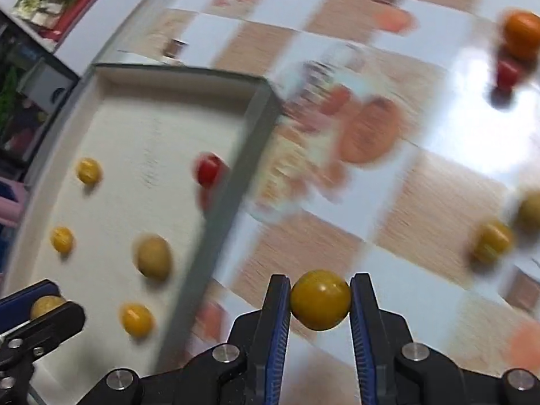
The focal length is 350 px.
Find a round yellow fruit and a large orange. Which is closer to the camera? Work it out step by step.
Round yellow fruit: pixel (320, 300), depth ~ 11.4 cm
Large orange: pixel (524, 35), depth ~ 18.9 cm
Comparison: 11.4 < 18.9
Closer: round yellow fruit
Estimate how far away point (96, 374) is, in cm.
20.8
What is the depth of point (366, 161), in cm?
21.6
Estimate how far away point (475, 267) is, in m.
0.178
